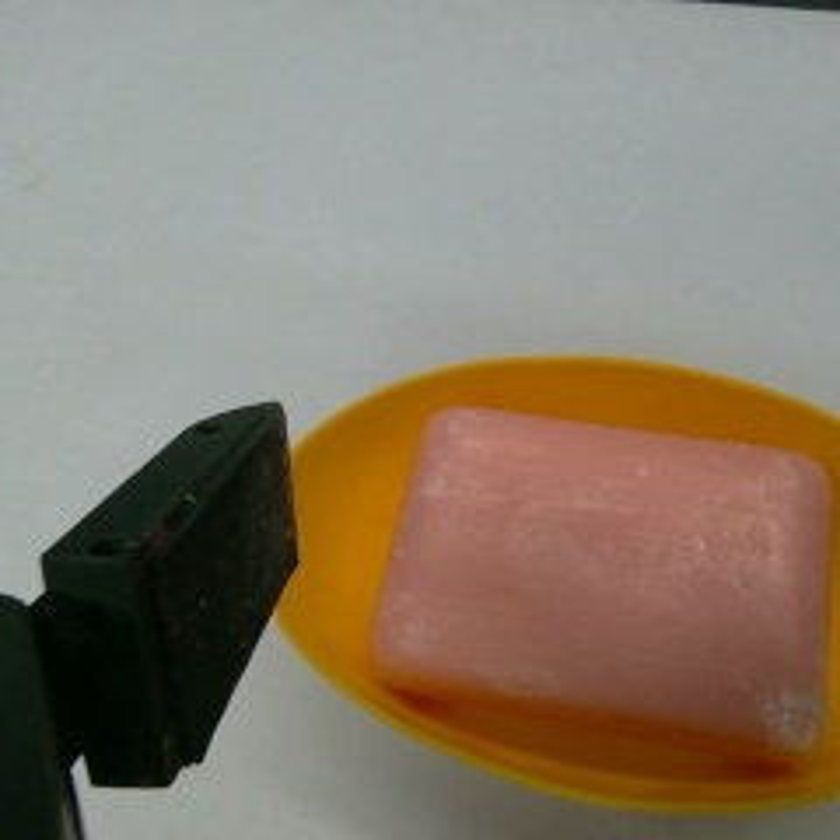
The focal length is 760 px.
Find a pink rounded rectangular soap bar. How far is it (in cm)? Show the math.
Pixel: (603, 596)
Endpoints: (392, 547), (825, 609)
Span in the image = √((825 − 392)² + (609 − 547)²) = 437 px
True span ≈ 7.3 cm
Depth = focal length × true span / span in the image = 760 × 7.3 / 437 = 12.7 cm
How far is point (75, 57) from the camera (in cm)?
29.7
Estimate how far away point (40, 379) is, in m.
0.23
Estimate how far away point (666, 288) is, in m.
0.22
